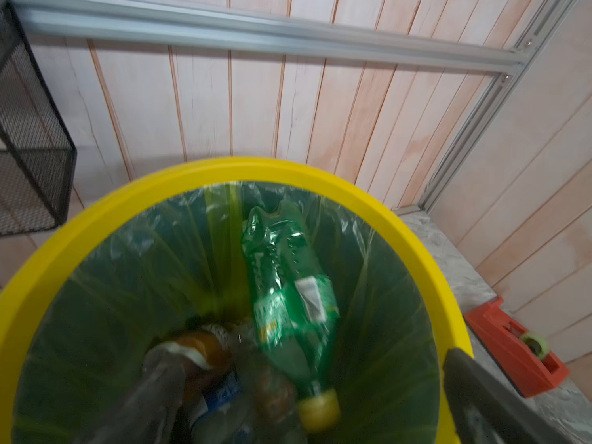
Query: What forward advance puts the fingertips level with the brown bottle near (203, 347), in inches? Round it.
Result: approximately 5 inches
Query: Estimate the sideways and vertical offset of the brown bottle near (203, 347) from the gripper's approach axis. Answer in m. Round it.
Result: 0.11 meters to the left / 0.15 meters down
